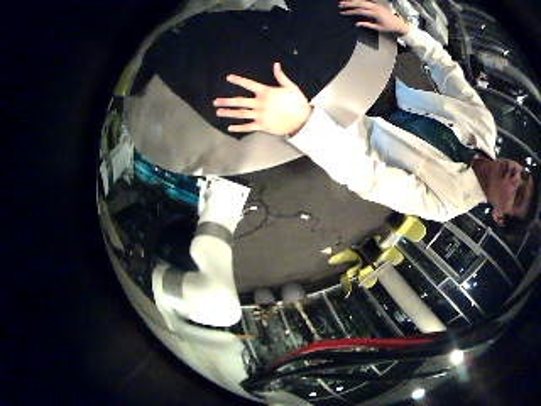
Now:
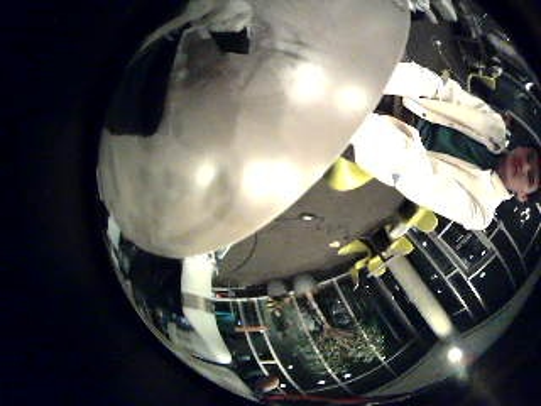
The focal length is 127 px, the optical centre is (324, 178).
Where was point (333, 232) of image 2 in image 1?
[328, 236]
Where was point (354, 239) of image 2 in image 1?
[345, 247]
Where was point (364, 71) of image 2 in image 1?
[373, 83]
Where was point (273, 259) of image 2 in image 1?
[264, 262]
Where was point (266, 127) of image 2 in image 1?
[338, 94]
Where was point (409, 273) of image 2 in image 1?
[400, 283]
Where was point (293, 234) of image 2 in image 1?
[288, 233]
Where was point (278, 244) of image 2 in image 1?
[272, 244]
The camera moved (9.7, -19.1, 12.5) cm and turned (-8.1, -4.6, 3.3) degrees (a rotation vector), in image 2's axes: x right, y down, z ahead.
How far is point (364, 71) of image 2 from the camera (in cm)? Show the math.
Same point in image 1: (373, 83)
Lens distortion: too large to triangulate
Depth ≈ 11.3 cm
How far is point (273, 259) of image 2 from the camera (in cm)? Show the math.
Same point in image 1: (264, 262)
Lens distortion: too large to triangulate
Depth ≈ 163.8 cm
